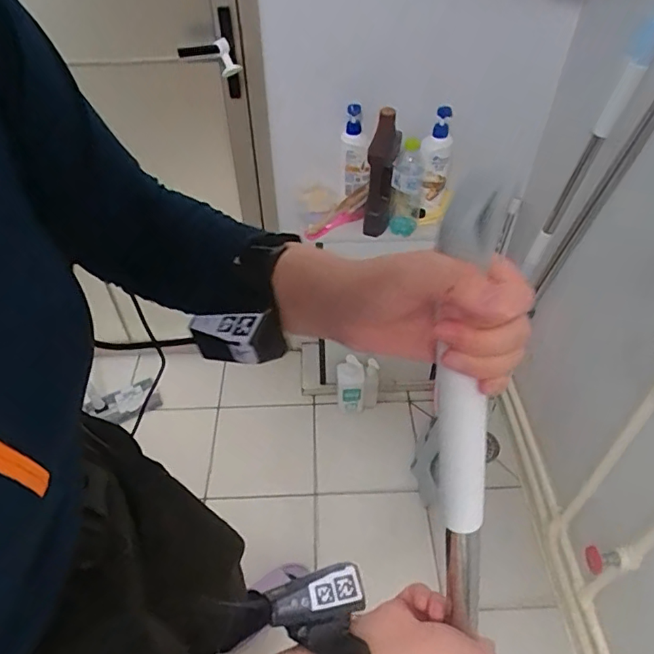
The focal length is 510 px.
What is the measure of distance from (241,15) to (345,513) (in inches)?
52.32

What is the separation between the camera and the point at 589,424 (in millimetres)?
1297

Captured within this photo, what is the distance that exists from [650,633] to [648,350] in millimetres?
576

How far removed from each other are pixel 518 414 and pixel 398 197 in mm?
685

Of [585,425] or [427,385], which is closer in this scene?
[585,425]

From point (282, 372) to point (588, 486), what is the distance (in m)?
1.10

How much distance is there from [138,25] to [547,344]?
1.23 metres

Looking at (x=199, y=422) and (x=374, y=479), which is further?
(x=199, y=422)

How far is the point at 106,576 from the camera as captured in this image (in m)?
0.38

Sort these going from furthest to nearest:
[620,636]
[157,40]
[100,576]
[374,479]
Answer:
[374,479]
[157,40]
[620,636]
[100,576]

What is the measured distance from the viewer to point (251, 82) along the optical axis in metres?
1.24

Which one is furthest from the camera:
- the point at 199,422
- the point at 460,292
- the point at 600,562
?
the point at 199,422

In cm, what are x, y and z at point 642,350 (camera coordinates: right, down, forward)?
(67.6, 5.0, 108.9)

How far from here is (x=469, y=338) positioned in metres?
0.26

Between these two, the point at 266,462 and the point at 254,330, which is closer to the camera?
the point at 254,330

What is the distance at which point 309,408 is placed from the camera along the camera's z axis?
1.73 m

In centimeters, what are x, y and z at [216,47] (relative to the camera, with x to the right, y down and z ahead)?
(-24.9, -62.8, 114.0)

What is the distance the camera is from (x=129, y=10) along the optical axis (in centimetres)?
118.2

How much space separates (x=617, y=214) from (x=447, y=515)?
78.1 cm

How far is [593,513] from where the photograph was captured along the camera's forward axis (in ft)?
3.39

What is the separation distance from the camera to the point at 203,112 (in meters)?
1.32

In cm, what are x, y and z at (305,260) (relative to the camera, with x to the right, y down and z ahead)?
(-1.4, -4.3, 32.7)

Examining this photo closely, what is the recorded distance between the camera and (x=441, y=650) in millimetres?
368
